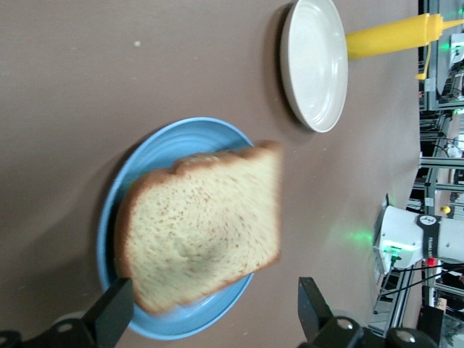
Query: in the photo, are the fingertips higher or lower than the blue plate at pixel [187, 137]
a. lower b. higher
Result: a.
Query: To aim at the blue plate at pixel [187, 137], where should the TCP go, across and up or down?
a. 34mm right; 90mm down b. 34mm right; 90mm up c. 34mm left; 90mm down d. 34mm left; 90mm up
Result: d.
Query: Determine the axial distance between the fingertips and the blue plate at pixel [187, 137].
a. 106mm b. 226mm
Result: a.
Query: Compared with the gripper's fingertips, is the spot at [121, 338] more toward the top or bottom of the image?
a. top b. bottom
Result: b.
